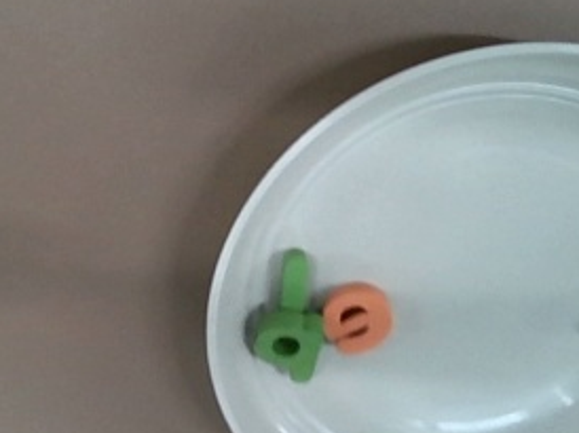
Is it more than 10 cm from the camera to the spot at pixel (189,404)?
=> Yes
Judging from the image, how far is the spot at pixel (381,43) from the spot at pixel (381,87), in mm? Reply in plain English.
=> The real-world distance between the spot at pixel (381,43) and the spot at pixel (381,87) is approximately 29 mm.
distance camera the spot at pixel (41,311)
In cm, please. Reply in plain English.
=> From the lens, the spot at pixel (41,311) is about 30.0 cm away.
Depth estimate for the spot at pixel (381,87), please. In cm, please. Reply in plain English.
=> The depth of the spot at pixel (381,87) is 25.1 cm.
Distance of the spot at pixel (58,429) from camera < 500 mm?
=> Yes
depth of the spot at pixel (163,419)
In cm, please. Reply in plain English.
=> From the viewpoint of this photo, the spot at pixel (163,419) is 32.5 cm away.
